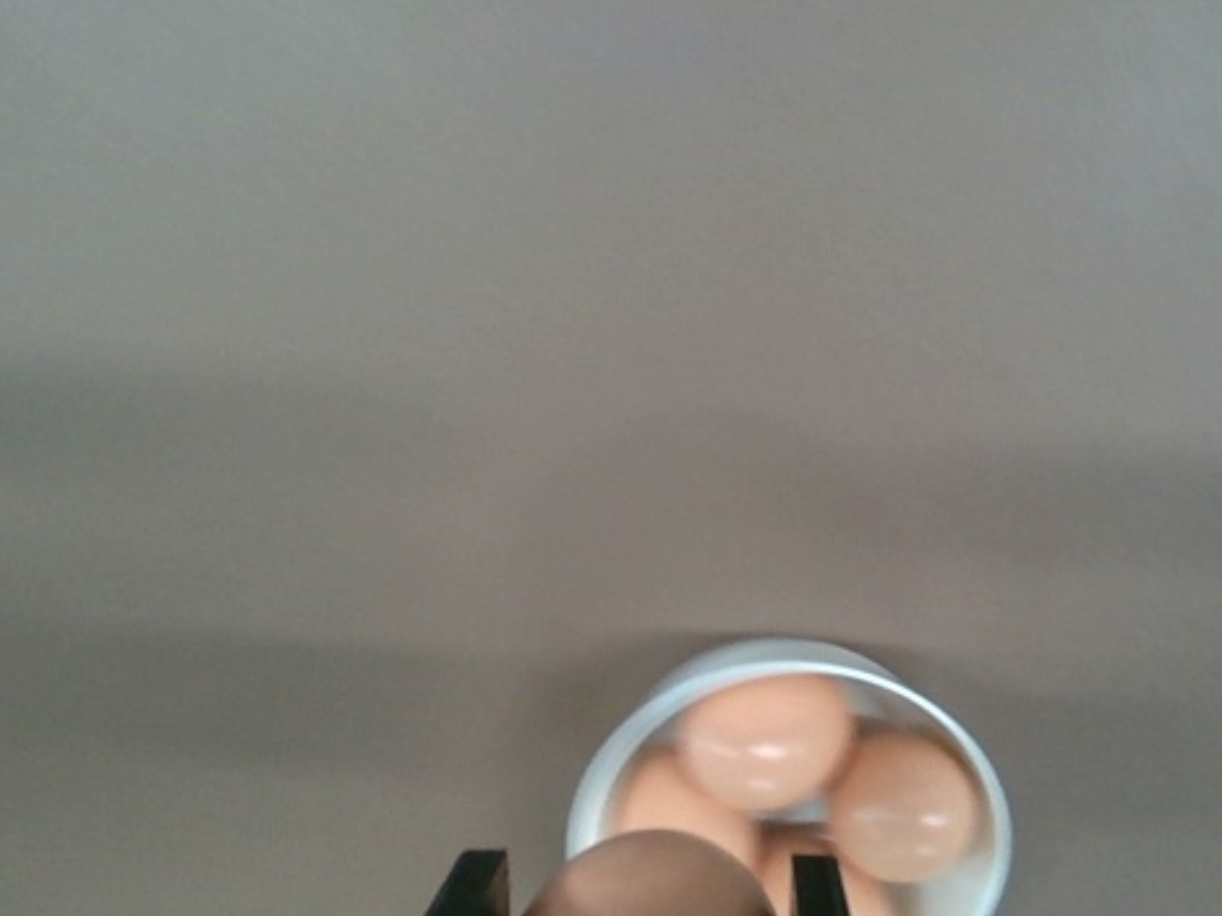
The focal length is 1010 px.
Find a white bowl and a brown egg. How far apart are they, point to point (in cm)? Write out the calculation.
White bowl: at (949, 909), depth ≈ 29.4 cm
Brown egg: at (656, 799), depth ≈ 28.3 cm
Offset across the image ≈ 9.1 cm
Depth offset = 29.4 − 28.3 = 1.1 cm
Distance = √(offset across the image² + depth offset²) = √(9.1² + 1.1²) = 9.2 cm
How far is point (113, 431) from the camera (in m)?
0.287
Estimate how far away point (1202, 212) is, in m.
0.271
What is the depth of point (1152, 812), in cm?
32.6
